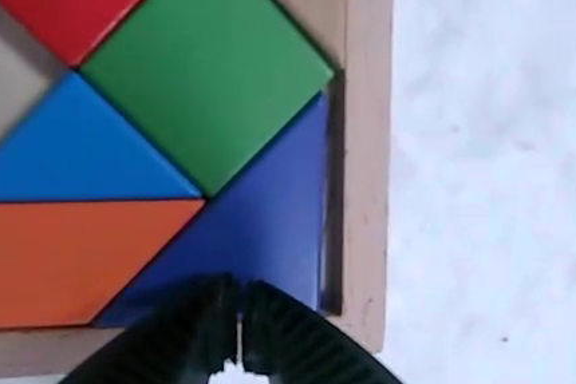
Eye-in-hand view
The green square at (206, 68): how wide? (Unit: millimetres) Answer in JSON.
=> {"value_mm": 34}
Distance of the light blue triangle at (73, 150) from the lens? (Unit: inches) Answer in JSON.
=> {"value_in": 4.5}
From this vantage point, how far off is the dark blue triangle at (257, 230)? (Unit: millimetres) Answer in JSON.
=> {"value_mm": 122}
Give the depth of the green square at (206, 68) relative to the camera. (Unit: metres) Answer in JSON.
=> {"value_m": 0.113}
